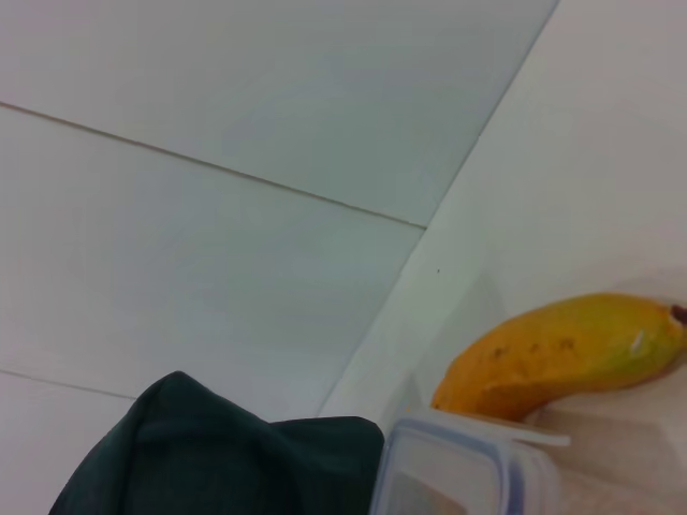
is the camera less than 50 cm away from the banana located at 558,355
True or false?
true
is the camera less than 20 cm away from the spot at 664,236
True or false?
false
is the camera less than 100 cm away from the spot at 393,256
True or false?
true
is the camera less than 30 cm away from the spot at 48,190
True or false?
false
